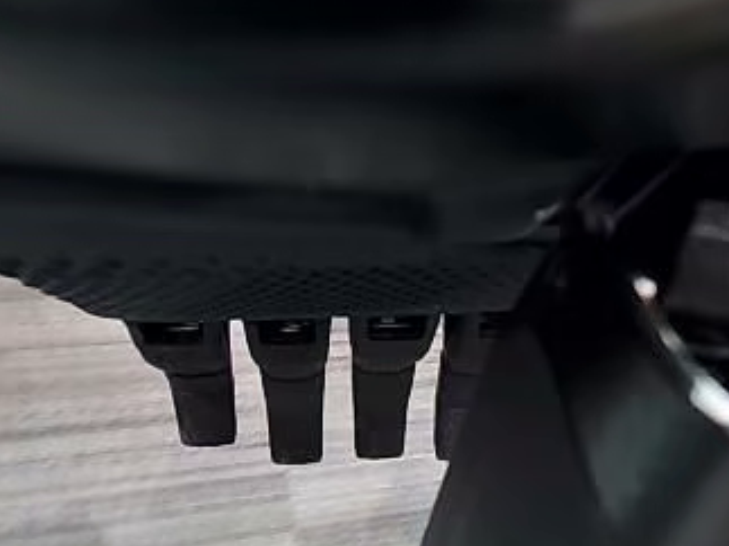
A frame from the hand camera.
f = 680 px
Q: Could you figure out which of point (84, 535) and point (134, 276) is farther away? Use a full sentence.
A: Of point (84, 535) and point (134, 276), the one sitting further away is point (84, 535).
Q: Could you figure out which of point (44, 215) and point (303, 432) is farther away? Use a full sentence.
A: Of point (44, 215) and point (303, 432), the one sitting further away is point (303, 432).
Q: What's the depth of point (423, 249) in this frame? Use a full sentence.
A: Along the camera's viewing axis, point (423, 249) is 0.073m out.
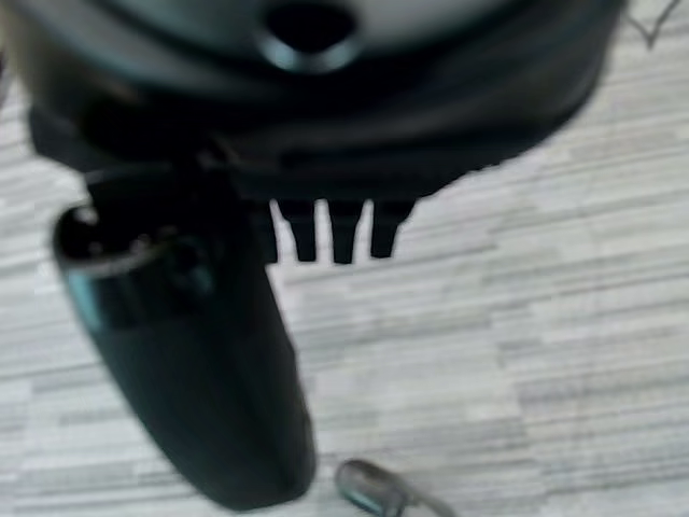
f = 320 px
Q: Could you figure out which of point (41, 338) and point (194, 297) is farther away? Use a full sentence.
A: Of point (41, 338) and point (194, 297), the one sitting further away is point (41, 338).
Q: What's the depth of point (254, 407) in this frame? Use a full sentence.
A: Along the camera's viewing axis, point (254, 407) is 0.083m out.
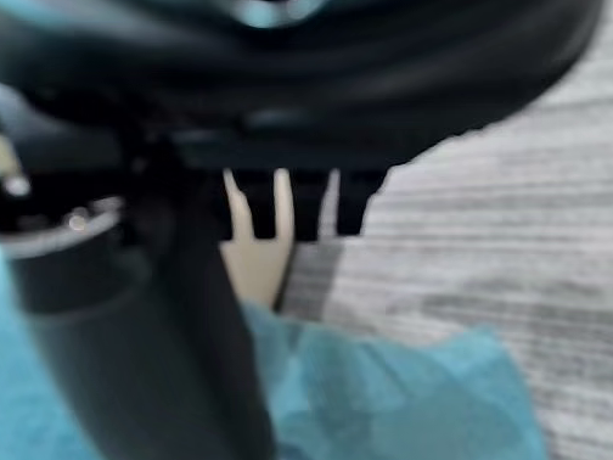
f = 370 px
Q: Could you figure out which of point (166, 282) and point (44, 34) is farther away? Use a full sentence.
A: Of point (166, 282) and point (44, 34), the one sitting further away is point (166, 282).
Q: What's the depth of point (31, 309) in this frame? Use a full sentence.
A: Along the camera's viewing axis, point (31, 309) is 0.067m out.
